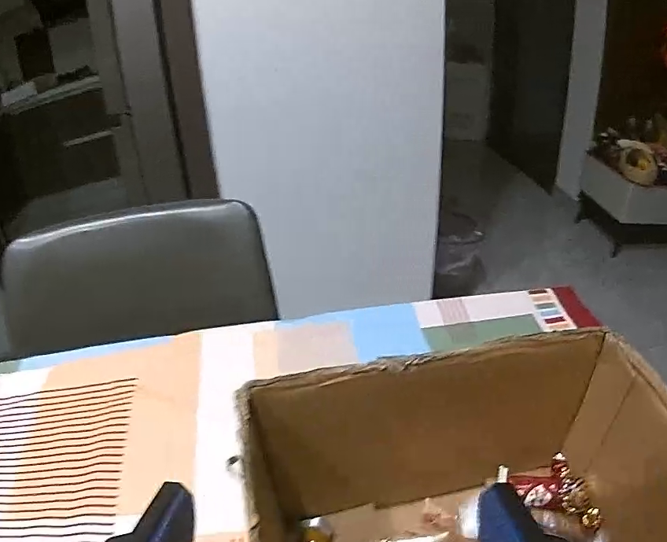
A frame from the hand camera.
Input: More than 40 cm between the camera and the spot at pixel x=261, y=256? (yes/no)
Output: yes
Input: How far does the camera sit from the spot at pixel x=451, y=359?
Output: 26.2 cm
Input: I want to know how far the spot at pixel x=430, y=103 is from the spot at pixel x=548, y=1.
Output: 183.8 cm
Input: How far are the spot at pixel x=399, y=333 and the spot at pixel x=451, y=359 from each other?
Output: 25.0 cm
